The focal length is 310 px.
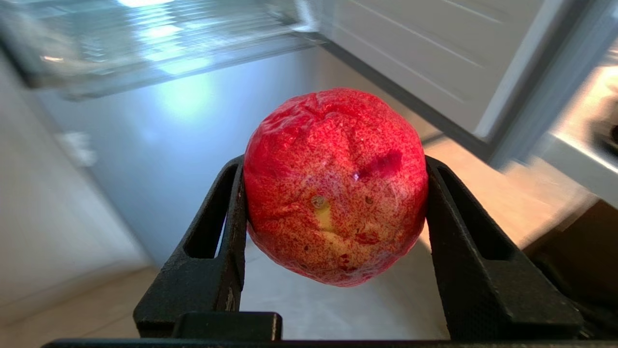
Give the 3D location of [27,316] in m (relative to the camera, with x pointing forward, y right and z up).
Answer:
(1.039, -0.939, -0.482)

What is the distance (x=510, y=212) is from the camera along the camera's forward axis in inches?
53.97

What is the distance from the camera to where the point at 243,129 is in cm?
86.3

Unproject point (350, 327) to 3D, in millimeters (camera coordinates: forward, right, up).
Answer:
(1044, 133, -518)

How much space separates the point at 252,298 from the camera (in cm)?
110.5

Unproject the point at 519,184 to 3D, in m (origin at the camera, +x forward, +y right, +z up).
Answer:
(1.477, 0.988, -0.058)

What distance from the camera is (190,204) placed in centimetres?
94.6

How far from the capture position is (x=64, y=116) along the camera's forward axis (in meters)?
0.625

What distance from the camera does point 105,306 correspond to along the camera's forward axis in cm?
106.7

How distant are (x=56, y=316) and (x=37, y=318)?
55mm

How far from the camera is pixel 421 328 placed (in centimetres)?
104.0

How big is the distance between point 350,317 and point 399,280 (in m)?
0.232

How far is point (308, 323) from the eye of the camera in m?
1.051

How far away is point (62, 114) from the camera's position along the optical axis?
0.622m

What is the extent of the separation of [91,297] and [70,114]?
77.0 cm
